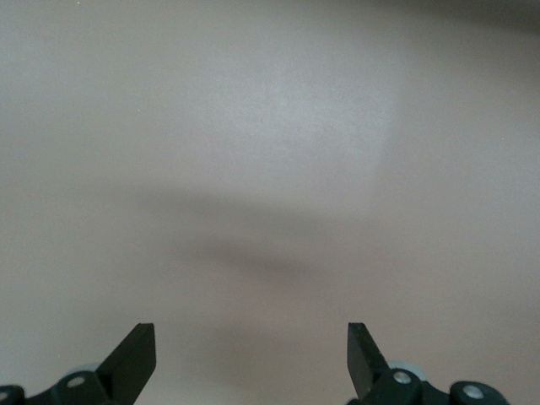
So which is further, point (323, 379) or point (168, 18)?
point (323, 379)
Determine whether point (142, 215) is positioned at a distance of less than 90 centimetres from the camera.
yes
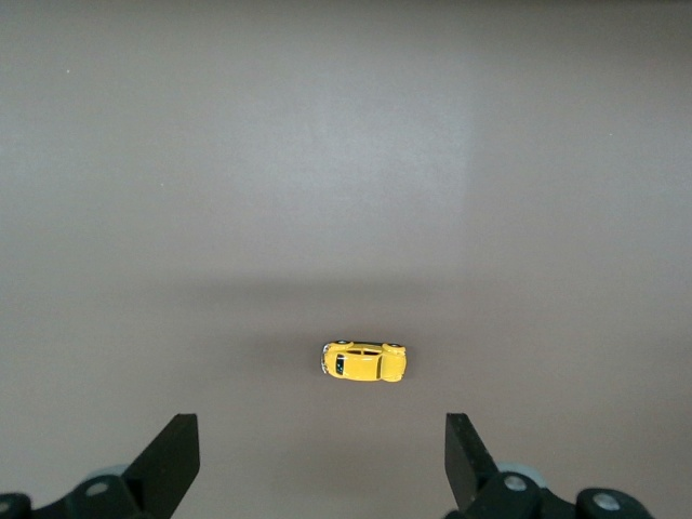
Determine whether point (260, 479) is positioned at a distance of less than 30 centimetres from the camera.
no
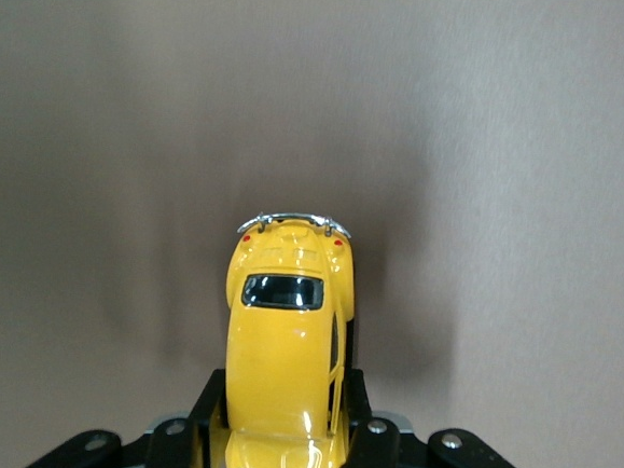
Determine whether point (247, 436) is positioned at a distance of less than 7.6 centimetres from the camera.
no
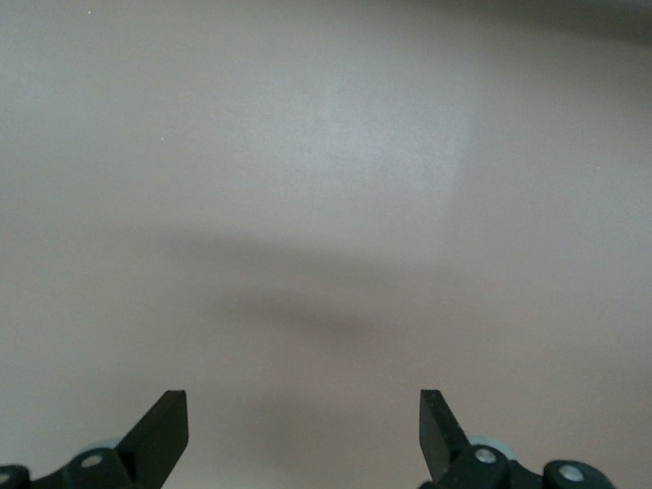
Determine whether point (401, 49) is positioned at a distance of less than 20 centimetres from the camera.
no
